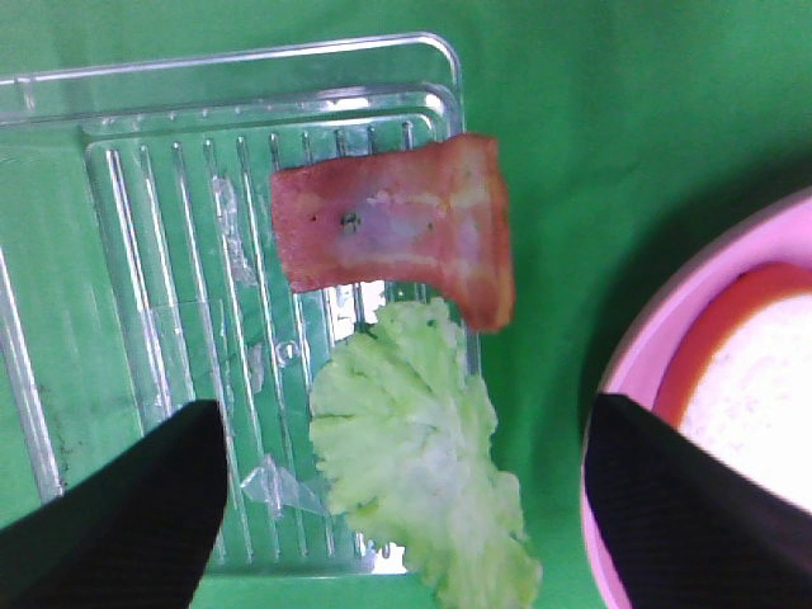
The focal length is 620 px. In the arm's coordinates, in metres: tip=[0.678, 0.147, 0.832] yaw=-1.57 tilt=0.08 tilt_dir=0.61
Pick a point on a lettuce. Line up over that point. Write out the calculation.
Lettuce: pixel (404, 424)
Going straight down, the gripper lands at: (411, 303)
Gap right in the image ≈ -0.002 m
Gap up in the image ≈ -0.044 m
Image right, in the arm's axes = (cos(yaw), sin(yaw)) = (cos(-1.57), sin(-1.57)) = (0.001, -1.000)
Image up, in the arm's axes = (-sin(yaw), cos(yaw)) = (1.000, 0.001)
Move = gap right × image right + gap up × image up = -0.002 × (0.001, -1.000) + (-0.044) × (1.000, 0.001) = (-0.044, 0.002) m
Target = tip + move = (0.678, 0.147) + (-0.044, 0.002) = (0.634, 0.149) m
Distance to move = √((-0.044)² + 0.002²) = 0.044 m
Lined up already (within 0.02 m)? 0.044 ≥ 0.02, so no
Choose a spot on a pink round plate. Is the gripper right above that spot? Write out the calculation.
Pink round plate: pixel (777, 235)
Going straight down, the gripper lands at: (411, 303)
Gap right in the image ≈ 0.109 m
Gap up in the image ≈ 0.025 m
Image right, in the arm's axes = (cos(yaw), sin(yaw)) = (cos(-1.57), sin(-1.57)) = (0.001, -1.000)
Image up, in the arm's axes = (-sin(yaw), cos(yaw)) = (1.000, 0.001)
Move = gap right × image right + gap up × image up = 0.109 × (0.001, -1.000) + 0.025 × (1.000, 0.001) = (0.025, -0.109) m
Target = tip + move = (0.678, 0.147) + (0.025, -0.109) = (0.703, 0.038) m
Distance to move = √(0.025² + (-0.109)²) = 0.112 m
Lined up (within 0.02 m)? 0.112 ≥ 0.02, so no
